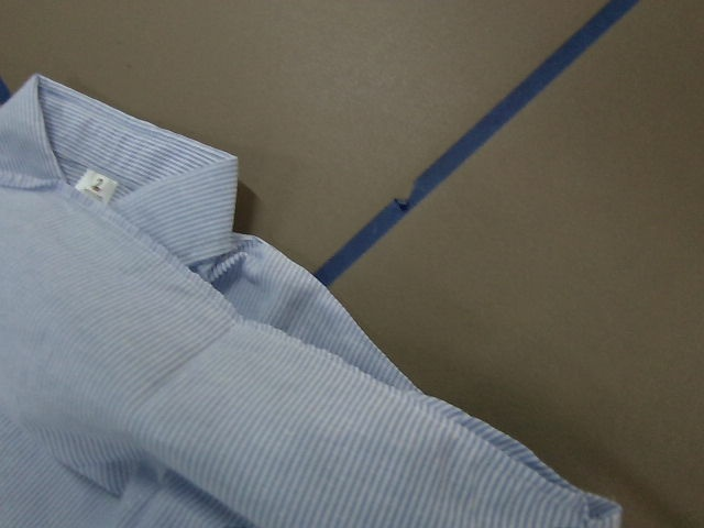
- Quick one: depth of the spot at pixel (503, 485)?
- About 16.9 cm from the camera.
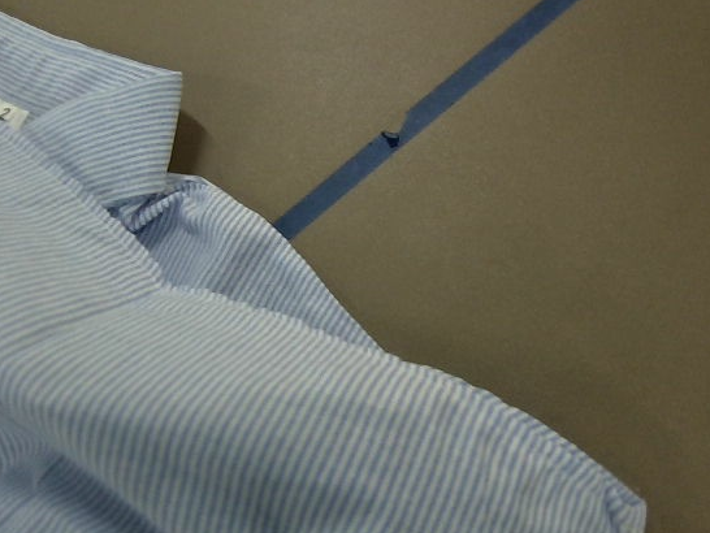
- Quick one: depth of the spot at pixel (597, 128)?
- About 19.9 cm from the camera.
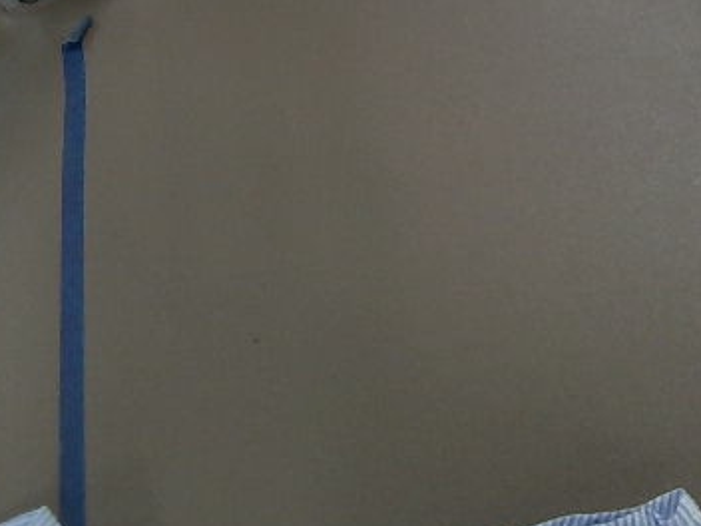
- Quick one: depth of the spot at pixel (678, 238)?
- About 31.6 cm from the camera.
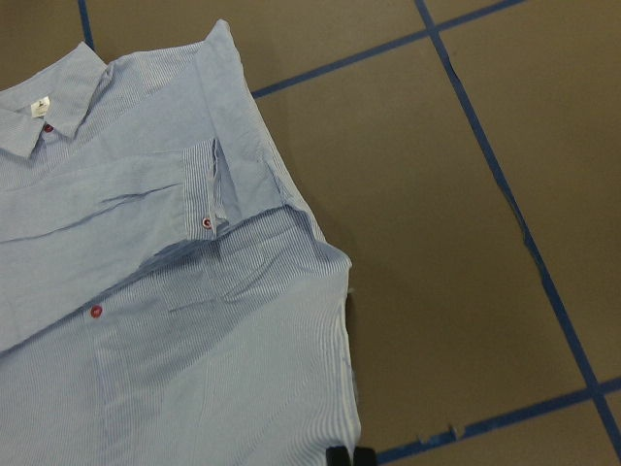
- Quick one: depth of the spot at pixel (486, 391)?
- About 40.4 cm from the camera.
